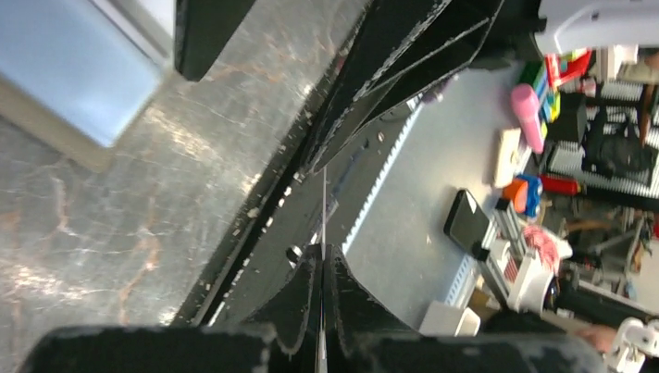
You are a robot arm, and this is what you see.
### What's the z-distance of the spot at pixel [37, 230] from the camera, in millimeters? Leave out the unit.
232

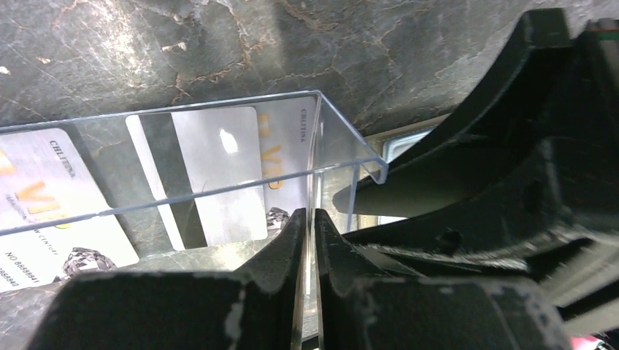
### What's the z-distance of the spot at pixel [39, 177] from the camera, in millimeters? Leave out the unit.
133

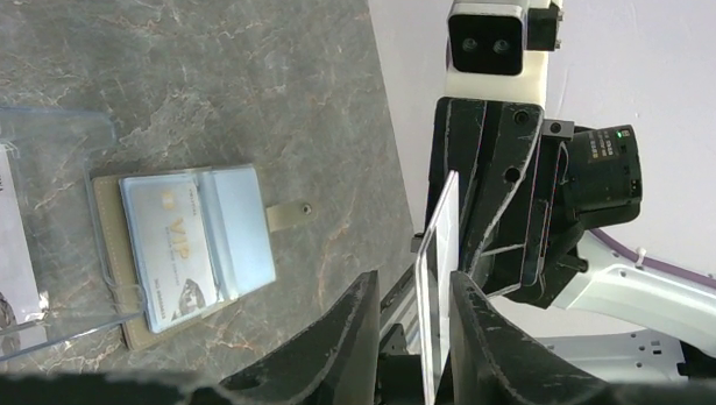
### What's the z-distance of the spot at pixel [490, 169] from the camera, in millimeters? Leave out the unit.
255

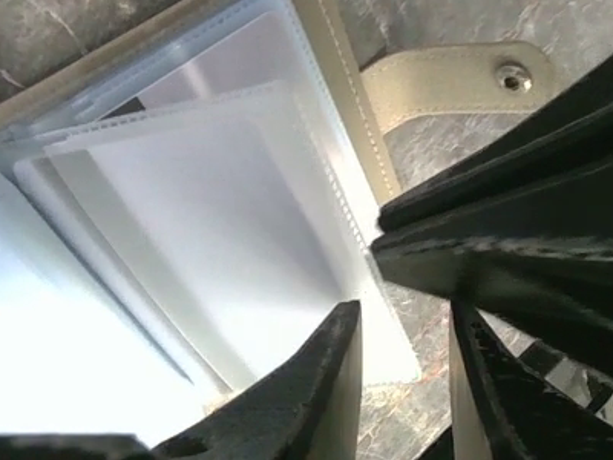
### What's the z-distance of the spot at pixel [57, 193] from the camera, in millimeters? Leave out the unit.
140

